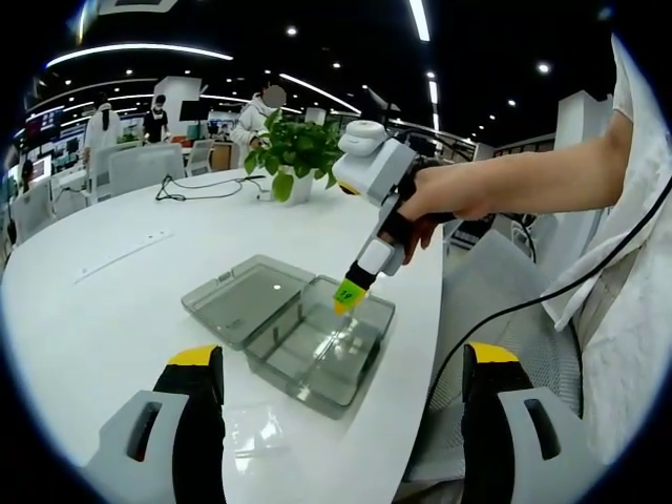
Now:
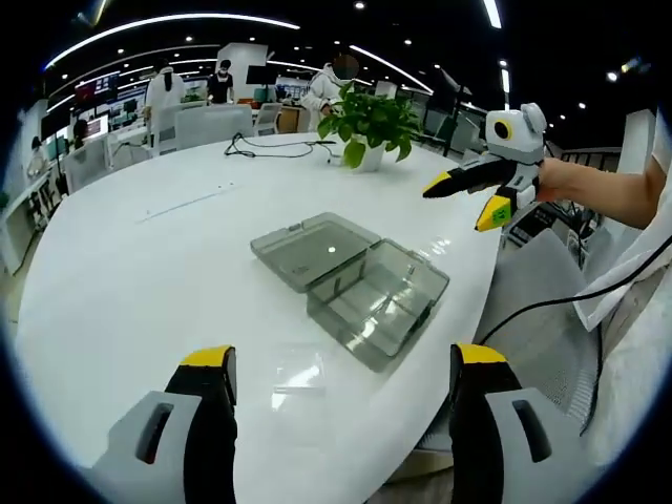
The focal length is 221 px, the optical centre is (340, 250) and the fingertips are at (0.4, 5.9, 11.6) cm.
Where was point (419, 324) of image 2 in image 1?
[371, 362]
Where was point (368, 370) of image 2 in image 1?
[326, 419]
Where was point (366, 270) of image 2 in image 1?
[305, 312]
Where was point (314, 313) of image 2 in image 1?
[257, 369]
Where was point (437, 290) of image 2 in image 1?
[383, 320]
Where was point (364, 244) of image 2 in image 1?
[299, 284]
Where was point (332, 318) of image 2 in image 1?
[275, 374]
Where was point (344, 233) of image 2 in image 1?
[277, 276]
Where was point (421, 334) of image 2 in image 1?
[375, 371]
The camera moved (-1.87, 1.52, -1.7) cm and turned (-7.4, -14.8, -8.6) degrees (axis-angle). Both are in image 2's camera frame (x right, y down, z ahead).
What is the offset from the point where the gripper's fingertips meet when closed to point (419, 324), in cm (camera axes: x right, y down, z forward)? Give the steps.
Same point in image 1: (371, 362)
Lens distortion: too large to triangulate
Estimated depth ~ 22.1 cm
Right of the camera ~ 8.6 cm
Down from the camera ~ 8.1 cm
From the fingertips = (right, down, depth) - fingertips = (8.6, 8.1, 22.1) - (0.4, 5.9, 11.6) = (8.2, 2.2, 10.5) cm
Between the fingers? no
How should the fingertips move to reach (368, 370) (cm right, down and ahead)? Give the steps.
Same point in image 1: (326, 419)
Lens distortion: too large to triangulate
Estimated depth ~ 20.7 cm
Right of the camera ~ 2.9 cm
Down from the camera ~ 12.6 cm
From the fingertips = (right, down, depth) - fingertips = (2.9, 12.6, 20.7) - (0.4, 5.9, 11.6) = (2.5, 6.7, 9.1) cm
Between the fingers? no
